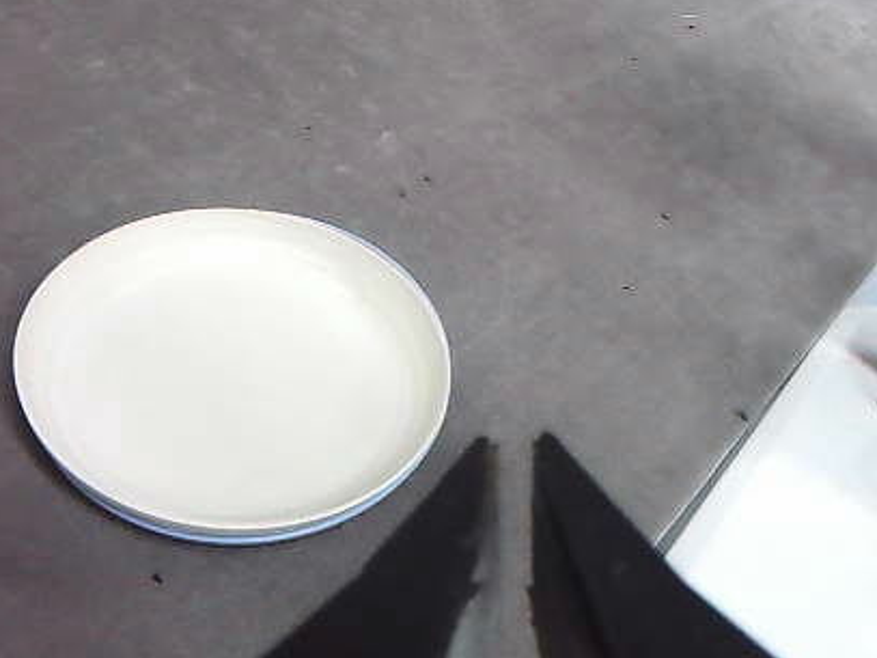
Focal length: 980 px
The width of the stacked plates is 21 cm.
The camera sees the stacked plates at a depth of 50 cm.
